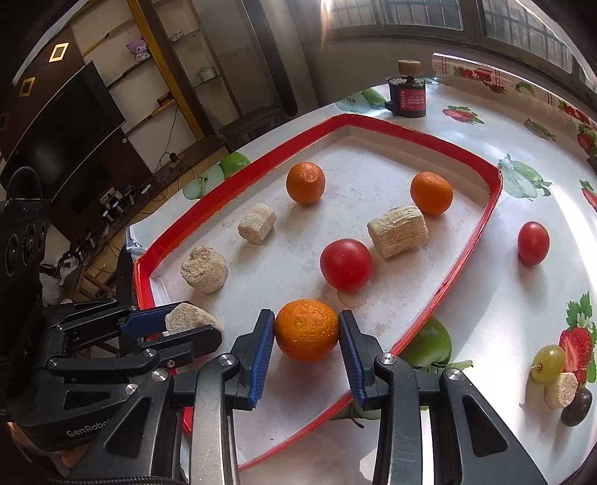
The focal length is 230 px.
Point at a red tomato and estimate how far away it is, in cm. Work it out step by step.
Pixel: (345, 261)
Edge pixels: (345, 238), (345, 291)
Span in the image = 291 - 238 = 53 px
Real span ≈ 3.2 cm
Distance from the camera = focal length · real span / span in the image = 230 · 3.2 / 53 = 13.9 cm
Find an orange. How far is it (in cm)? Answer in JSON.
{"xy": [305, 329], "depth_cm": 10.9}
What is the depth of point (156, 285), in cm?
19.7
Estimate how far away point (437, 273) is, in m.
0.138
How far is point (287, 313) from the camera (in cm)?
11.7
